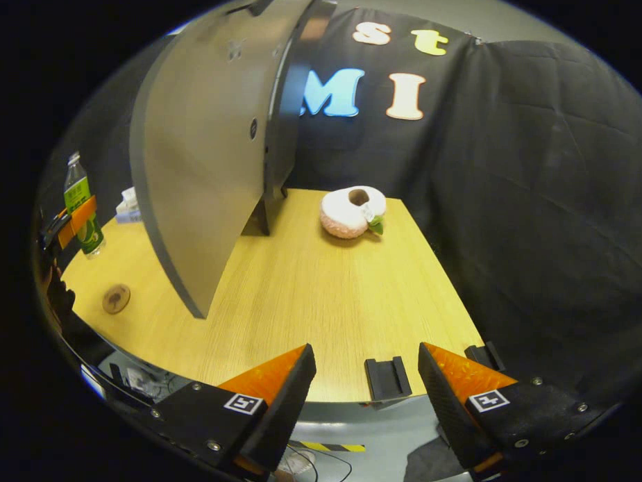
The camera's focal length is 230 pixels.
- the depth at pixel column 322, row 214?
Options: 228 mm | 530 mm | 347 mm | 149 mm
- 530 mm
- the depth at pixel column 180, row 189?
Options: 144 mm | 260 mm
- 144 mm
- the depth at pixel column 227, row 271?
Options: 86 mm | 146 mm | 424 mm | 249 mm
- 424 mm
- the depth at pixel column 243, row 267?
Options: 438 mm | 684 mm | 281 mm
- 438 mm
- the depth at pixel column 420, row 192?
Options: 552 mm | 1565 mm | 328 mm | 929 mm
- 929 mm
- the depth at pixel column 478, row 396?
Options: 155 mm | 88 mm | 50 mm
- 50 mm
- Please tell me the depth of pixel column 266, row 374 as seen from the camera.
Options: 165 mm | 35 mm | 98 mm | 59 mm
- 98 mm
